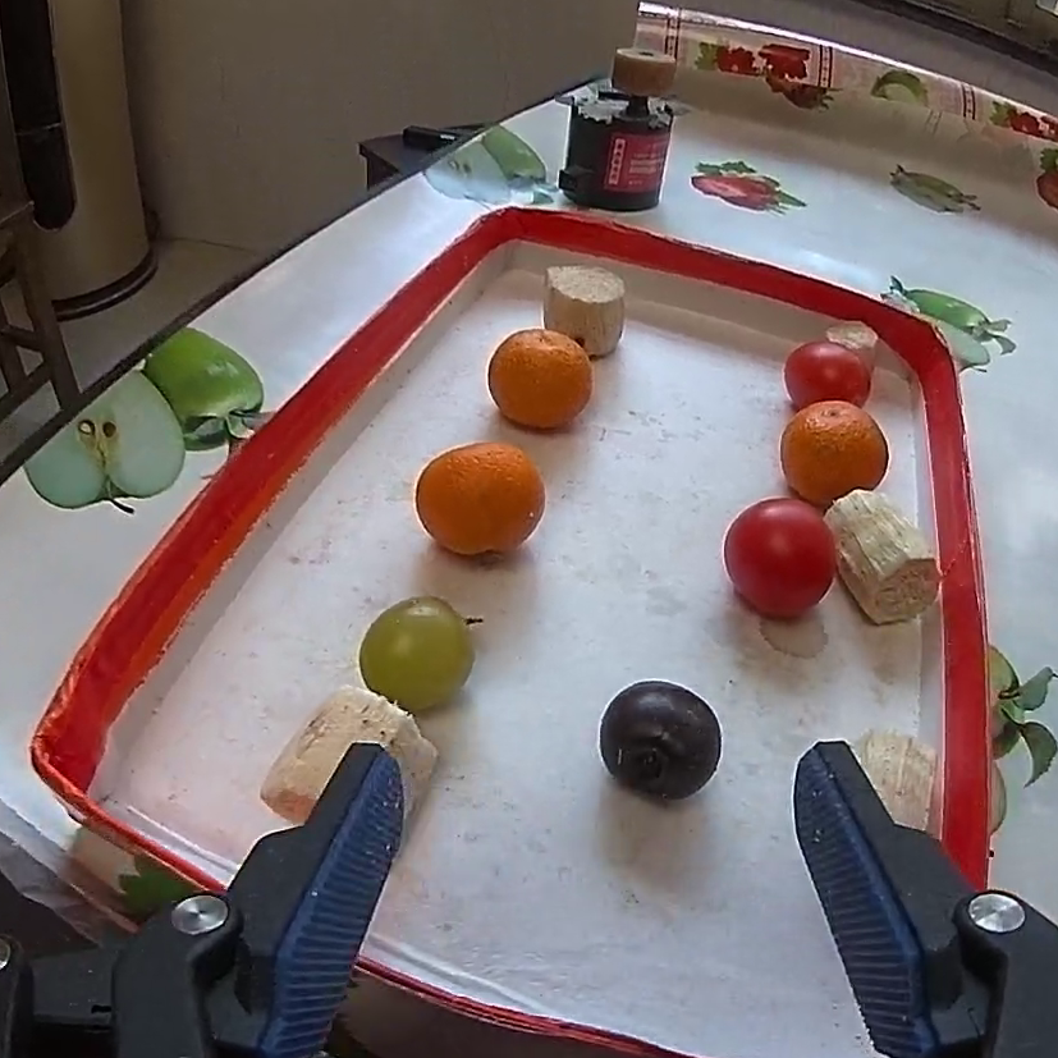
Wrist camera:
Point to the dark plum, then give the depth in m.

(x=659, y=741), 0.169 m

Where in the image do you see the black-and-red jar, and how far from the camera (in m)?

(x=621, y=156), 0.394 m

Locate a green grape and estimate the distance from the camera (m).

(x=416, y=651), 0.177 m

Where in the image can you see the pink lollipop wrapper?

I can't answer that: there isn't a pink lollipop wrapper in the photo.

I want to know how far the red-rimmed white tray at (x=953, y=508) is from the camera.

0.244 m.

